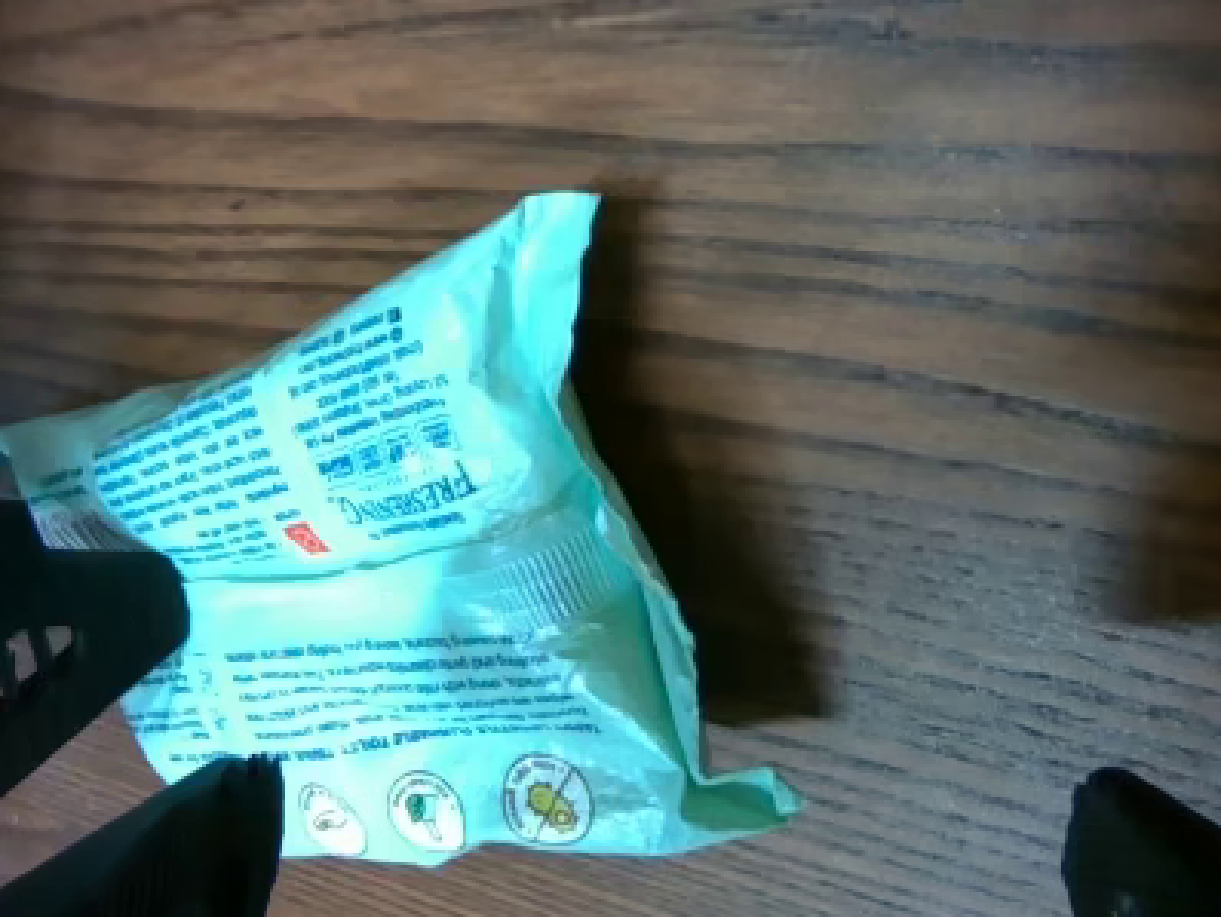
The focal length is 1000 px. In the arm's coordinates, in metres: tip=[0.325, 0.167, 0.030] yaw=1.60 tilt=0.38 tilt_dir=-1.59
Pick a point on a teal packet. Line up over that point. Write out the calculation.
Teal packet: pixel (437, 648)
Spot straight below the gripper: (788, 614)
Error right in the picture ≈ -0.039 m
Error up in the picture ≈ -0.002 m
Picture right, in the arm's axes = (cos(yaw), sin(yaw)) = (cos(1.60), sin(1.60)) = (-0.029, 1.000)
Picture up, in the arm's axes = (-sin(yaw), cos(yaw)) = (-1.000, -0.029)
Move = error right × picture right + error up × picture up = -0.039 × (-0.029, 1.000) + (-0.002) × (-1.000, -0.029) = (0.003, -0.039) m
New position = tip + move = (0.325, 0.167) + (0.003, -0.039) = (0.328, 0.128) m
Length of the move = √(0.003² + (-0.039)²) = 0.039 m
Lined up before the move (within 0.02 m)? 0.039 ≥ 0.02, so no
